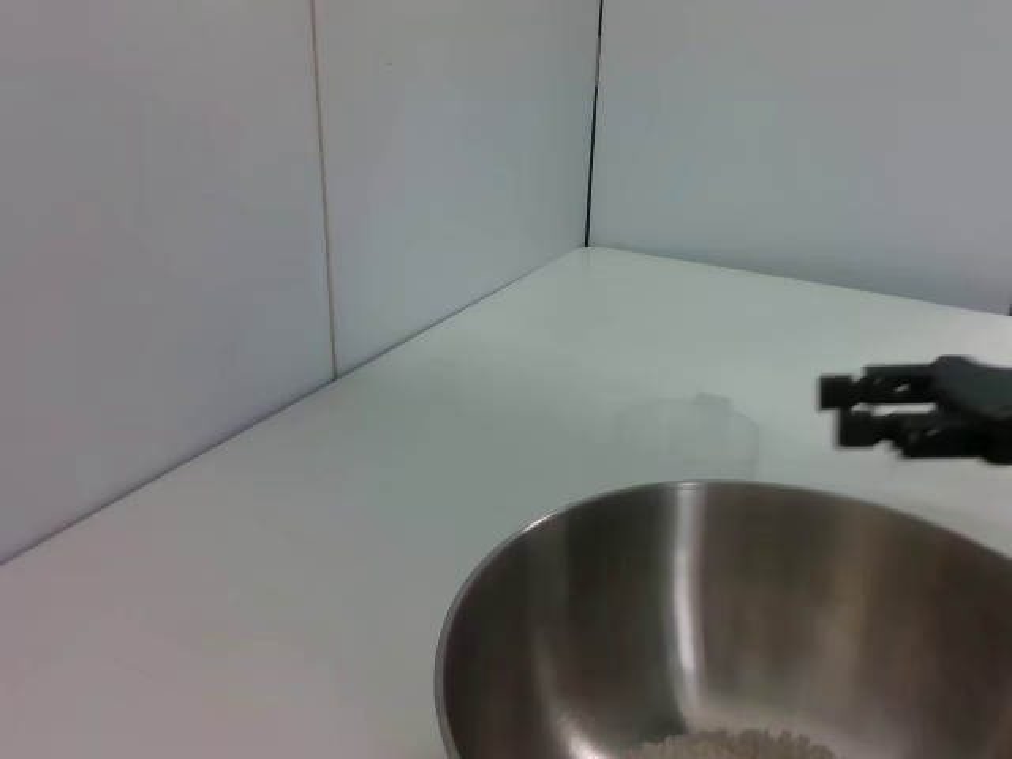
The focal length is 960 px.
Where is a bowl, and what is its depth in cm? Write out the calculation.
Position in the image: (652, 612)
Opposite edges: (723, 483), (723, 728)
Size in the image = 728 − 483 = 245 px
Real size ≈ 9.7 cm
Distance from the camera = focal length × real size / size in the image = 960 × 9.7 / 245 = 38.0 cm
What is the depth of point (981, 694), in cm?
34.7
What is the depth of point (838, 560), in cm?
39.0
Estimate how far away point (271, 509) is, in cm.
53.5
